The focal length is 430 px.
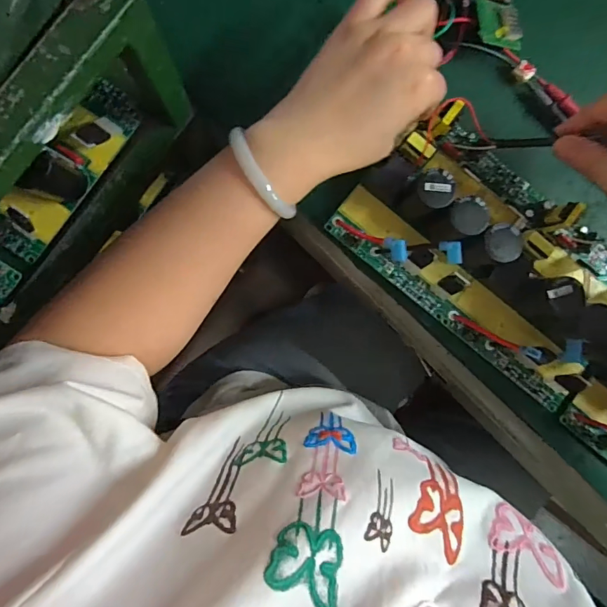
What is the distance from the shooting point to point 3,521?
0.172 meters

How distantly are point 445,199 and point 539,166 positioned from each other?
138mm

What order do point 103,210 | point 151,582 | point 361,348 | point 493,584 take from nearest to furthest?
point 151,582
point 493,584
point 103,210
point 361,348

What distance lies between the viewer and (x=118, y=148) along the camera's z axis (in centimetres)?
30.7

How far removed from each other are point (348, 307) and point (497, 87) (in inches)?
10.87

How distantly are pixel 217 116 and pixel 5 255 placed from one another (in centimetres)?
19.1

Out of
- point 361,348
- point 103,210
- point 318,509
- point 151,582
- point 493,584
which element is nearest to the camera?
point 151,582

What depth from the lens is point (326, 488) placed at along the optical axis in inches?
8.70

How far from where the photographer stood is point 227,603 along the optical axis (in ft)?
0.548

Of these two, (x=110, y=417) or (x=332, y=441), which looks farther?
(x=332, y=441)

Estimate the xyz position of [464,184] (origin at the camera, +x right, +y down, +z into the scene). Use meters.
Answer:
(0.134, -0.100, 0.350)

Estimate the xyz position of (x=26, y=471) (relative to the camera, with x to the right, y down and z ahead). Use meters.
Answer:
(-0.117, 0.070, 0.189)

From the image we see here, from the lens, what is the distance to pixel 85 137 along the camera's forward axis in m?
0.286

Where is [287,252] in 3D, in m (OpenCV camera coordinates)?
(-0.019, -0.064, 0.528)

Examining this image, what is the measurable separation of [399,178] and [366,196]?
0.030 m

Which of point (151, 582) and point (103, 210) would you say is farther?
point (103, 210)

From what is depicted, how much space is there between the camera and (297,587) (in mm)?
183

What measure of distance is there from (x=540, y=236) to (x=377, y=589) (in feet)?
0.892

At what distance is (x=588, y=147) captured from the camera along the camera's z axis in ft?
0.889

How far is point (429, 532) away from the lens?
0.776 ft

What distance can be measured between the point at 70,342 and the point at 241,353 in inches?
10.53

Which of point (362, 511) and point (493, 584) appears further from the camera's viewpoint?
point (493, 584)

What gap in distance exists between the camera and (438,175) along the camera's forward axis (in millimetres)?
298
